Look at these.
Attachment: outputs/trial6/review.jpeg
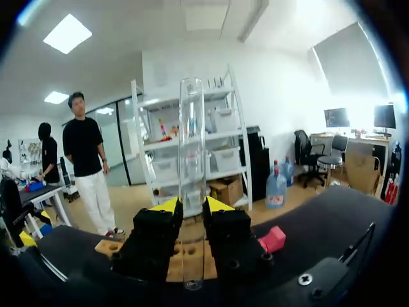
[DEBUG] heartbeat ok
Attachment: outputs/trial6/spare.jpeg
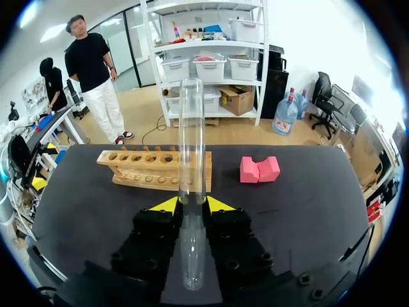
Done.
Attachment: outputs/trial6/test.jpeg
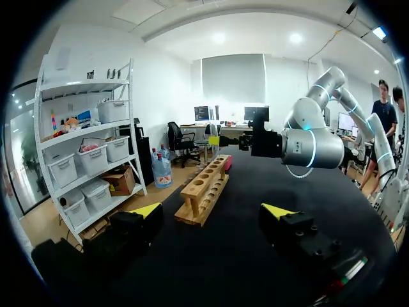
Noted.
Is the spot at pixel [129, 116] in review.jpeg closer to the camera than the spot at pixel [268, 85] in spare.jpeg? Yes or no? No.
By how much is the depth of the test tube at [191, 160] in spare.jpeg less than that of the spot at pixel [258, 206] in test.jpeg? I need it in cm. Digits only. 21
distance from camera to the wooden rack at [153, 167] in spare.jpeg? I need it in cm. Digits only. 22
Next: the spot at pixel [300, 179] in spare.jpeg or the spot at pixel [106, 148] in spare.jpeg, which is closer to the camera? spot at pixel [300, 179] in spare.jpeg
